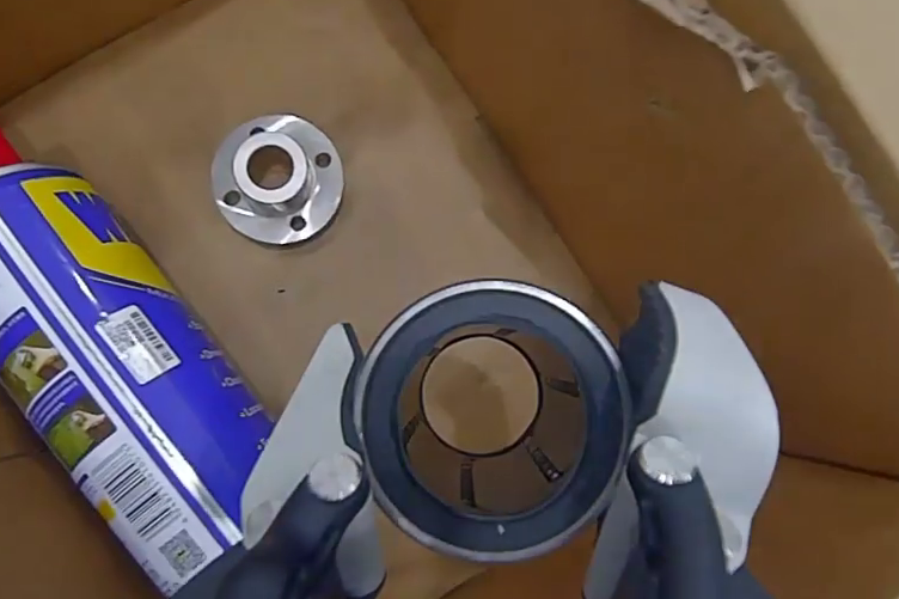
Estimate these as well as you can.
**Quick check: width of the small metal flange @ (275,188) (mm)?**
57 millimetres

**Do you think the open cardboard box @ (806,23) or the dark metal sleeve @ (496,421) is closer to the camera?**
The open cardboard box

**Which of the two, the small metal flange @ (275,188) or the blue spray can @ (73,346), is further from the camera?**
The small metal flange

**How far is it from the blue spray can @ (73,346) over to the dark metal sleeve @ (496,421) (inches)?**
6.2 inches

